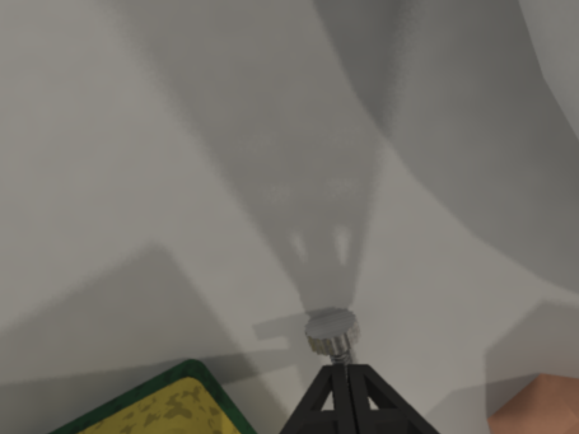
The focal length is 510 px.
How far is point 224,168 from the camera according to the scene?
0.354ft

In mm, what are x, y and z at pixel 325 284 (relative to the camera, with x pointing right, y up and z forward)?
(8, -16, 118)

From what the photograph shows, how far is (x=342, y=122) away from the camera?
0.11m

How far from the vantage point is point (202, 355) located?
0.12 m

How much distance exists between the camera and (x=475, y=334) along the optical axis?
0.12 meters

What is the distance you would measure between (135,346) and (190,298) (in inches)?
0.73

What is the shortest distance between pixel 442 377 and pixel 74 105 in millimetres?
106

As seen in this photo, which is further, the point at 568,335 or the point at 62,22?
the point at 568,335

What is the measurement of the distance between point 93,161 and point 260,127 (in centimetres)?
3.5

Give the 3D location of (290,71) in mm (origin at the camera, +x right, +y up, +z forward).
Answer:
(0, 29, 102)

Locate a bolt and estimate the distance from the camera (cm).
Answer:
(334, 335), 11.0 cm

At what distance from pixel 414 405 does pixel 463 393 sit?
0.01 meters

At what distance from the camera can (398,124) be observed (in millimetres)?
106

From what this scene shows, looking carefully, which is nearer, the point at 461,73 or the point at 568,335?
the point at 461,73

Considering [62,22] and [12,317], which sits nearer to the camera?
[62,22]

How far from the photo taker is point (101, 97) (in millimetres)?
102

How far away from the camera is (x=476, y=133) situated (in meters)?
0.11

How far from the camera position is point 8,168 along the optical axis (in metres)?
0.11

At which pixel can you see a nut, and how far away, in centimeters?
(558,420), 11.7 centimeters
